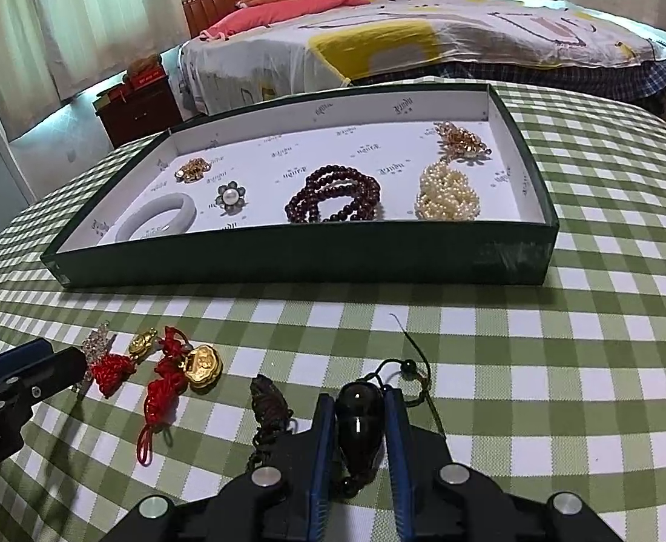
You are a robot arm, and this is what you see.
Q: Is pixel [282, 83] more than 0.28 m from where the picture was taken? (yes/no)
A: Yes
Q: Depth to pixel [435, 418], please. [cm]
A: 11.6 cm
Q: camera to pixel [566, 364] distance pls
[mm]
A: 118 mm
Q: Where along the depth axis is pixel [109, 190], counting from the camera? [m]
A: 0.288 m
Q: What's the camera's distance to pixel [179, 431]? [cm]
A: 13.2 cm
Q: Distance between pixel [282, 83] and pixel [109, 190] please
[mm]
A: 415 mm
